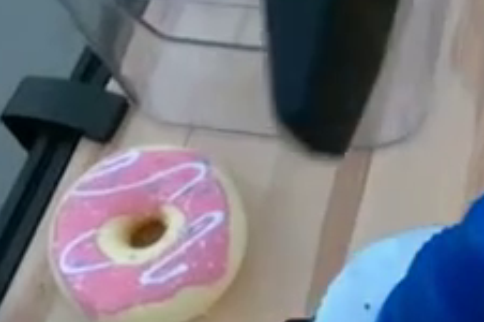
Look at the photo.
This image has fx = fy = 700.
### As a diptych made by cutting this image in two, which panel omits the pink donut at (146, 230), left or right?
right

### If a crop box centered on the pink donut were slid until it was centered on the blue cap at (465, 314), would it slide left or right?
right

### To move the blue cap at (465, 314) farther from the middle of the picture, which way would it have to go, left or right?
right

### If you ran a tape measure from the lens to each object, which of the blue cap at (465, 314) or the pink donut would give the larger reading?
the pink donut

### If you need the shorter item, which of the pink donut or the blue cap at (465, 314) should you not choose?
the pink donut

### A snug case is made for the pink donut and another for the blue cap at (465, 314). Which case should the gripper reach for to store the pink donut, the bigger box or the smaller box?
the bigger box

